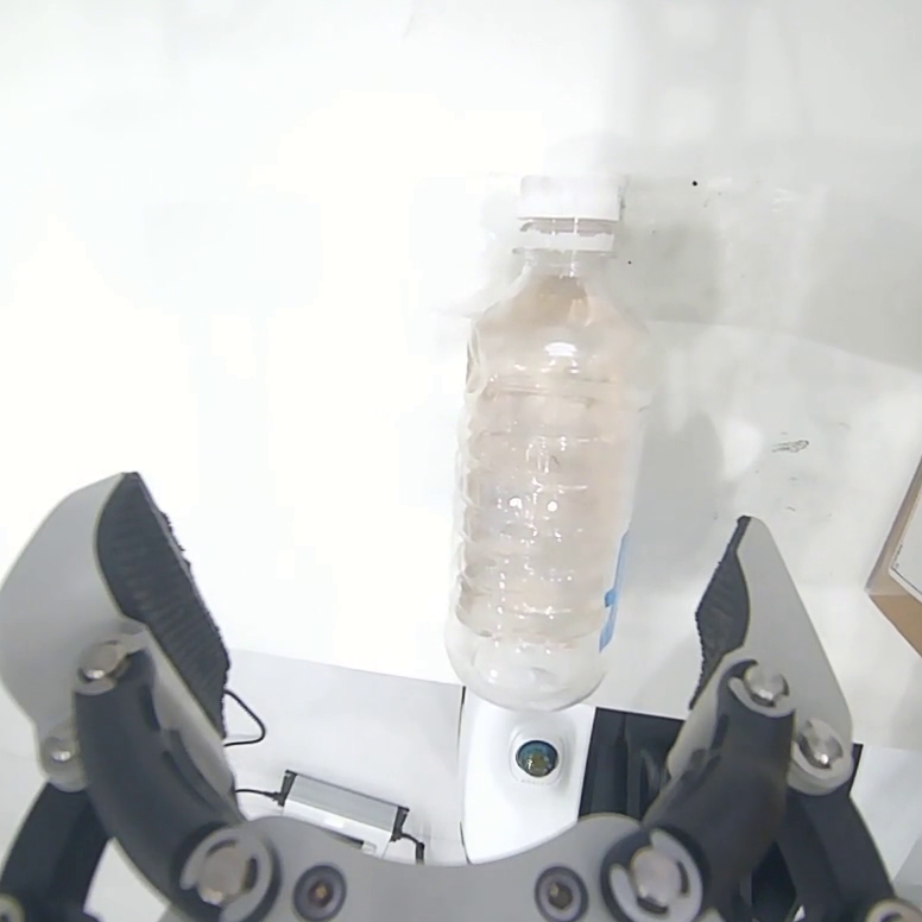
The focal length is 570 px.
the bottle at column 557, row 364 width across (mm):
58
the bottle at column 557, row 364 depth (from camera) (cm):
17.1
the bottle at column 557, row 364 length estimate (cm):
17.4
